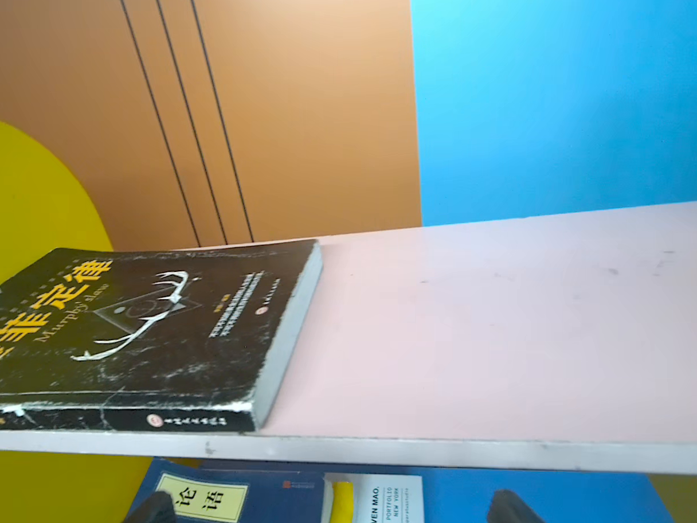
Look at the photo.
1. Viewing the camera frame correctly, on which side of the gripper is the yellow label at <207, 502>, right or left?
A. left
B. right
A. left
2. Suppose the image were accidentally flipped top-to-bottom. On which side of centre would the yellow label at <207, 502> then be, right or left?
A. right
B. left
B. left
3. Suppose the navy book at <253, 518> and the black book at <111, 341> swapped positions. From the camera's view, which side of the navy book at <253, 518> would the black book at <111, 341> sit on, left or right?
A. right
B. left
A. right
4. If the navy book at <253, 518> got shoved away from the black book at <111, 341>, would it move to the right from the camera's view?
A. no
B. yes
B. yes
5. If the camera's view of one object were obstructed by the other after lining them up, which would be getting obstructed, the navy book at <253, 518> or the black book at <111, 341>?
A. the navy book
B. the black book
A. the navy book
